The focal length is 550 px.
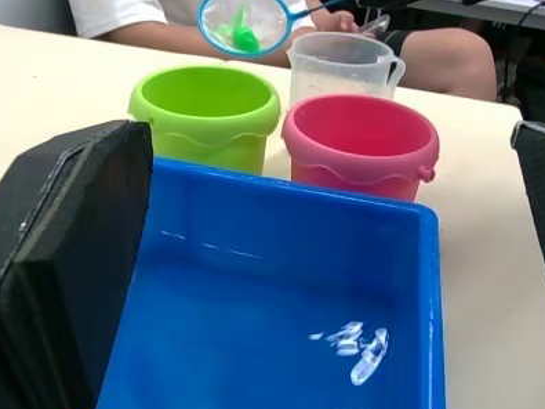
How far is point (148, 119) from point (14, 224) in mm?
324

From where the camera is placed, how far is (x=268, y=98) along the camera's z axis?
42.0cm

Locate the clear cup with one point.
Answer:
[340,68]

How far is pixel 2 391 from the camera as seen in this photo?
0.211ft

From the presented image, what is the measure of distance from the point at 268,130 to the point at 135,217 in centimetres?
30.9

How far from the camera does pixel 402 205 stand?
31.4cm

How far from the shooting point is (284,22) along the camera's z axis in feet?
1.463

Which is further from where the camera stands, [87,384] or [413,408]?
[413,408]

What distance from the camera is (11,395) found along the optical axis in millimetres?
66

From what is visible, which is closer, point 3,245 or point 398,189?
point 3,245

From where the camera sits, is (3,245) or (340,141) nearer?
(3,245)

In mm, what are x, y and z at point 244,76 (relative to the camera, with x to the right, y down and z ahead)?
(-23, -106, 441)

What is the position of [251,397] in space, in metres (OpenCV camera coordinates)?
(-0.011, 0.098, 0.286)

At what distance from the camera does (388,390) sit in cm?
29.0

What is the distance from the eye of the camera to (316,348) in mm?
314

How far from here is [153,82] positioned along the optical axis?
1.386 ft

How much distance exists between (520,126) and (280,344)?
0.242 m

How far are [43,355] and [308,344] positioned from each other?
0.860 ft
